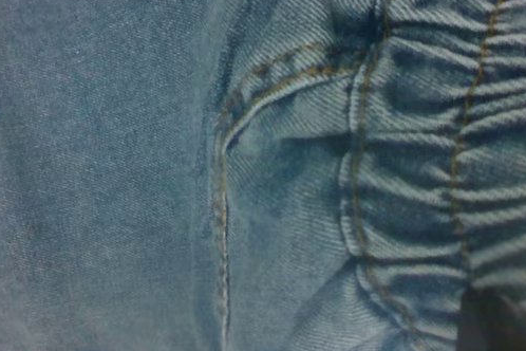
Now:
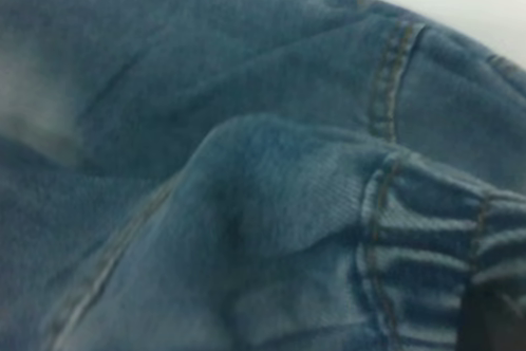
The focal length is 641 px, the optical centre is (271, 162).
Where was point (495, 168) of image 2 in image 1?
out of view
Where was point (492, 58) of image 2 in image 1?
out of view
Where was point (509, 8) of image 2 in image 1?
out of view
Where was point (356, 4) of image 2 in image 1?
out of view
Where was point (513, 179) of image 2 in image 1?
out of view
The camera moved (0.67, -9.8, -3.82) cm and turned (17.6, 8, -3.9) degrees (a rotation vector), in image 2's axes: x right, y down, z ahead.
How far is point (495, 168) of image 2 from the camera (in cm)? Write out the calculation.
Match in image 1: out of view, so can't triangulate
Estimated depth ≈ 26.8 cm
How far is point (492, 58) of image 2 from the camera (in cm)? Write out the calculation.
Match in image 1: out of view, so can't triangulate
Estimated depth ≈ 28.0 cm
